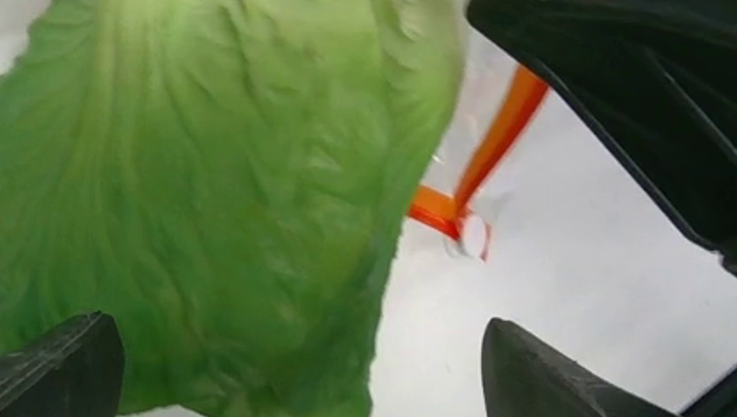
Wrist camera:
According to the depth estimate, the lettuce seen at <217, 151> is 159 mm from the camera.
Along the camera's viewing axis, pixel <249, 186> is 157 mm out.
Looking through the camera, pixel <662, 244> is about 413 mm away.
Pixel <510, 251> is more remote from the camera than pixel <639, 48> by 190 mm.
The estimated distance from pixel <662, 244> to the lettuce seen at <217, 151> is 317 mm.
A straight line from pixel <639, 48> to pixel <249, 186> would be 82 mm long.
